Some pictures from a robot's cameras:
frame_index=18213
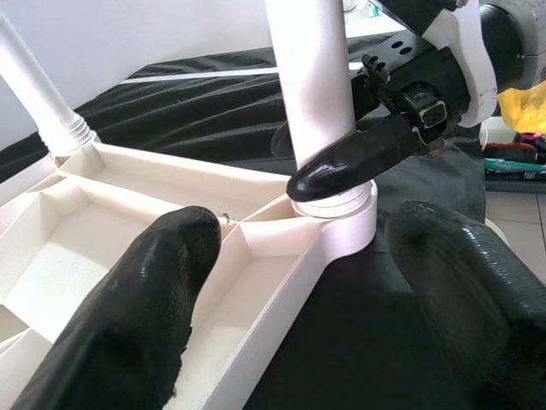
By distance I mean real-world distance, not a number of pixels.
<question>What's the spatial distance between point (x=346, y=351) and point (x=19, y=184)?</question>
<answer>About 36.0 cm</answer>
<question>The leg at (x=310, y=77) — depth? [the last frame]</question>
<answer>About 18.0 cm</answer>
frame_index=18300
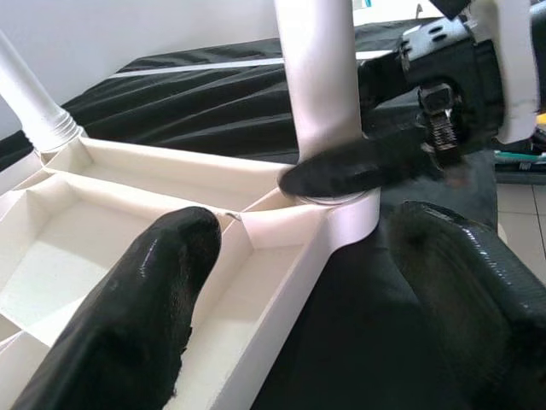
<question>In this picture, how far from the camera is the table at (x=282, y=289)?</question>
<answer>About 17.0 cm</answer>
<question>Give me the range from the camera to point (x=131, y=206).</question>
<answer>About 27.7 cm</answer>
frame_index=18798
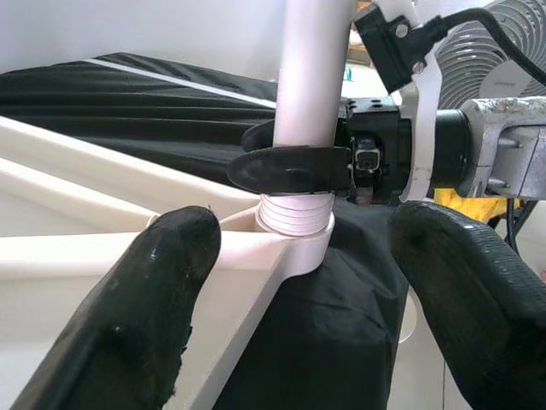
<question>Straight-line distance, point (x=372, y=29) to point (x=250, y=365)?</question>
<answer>About 18.3 cm</answer>
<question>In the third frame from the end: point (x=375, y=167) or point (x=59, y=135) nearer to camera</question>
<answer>Point (x=375, y=167)</answer>
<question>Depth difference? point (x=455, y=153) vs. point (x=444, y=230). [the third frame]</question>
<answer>About 10.9 cm</answer>
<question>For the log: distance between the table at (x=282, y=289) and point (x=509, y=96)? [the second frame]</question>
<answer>About 13.3 cm</answer>
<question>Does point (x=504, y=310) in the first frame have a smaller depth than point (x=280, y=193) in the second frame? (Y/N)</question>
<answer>Y</answer>
